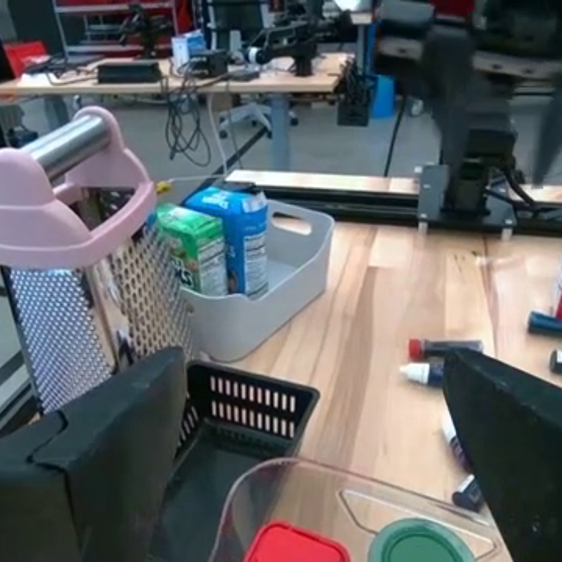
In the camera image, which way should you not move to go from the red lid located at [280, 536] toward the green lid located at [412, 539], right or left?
left
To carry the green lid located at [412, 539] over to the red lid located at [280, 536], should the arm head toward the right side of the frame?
no
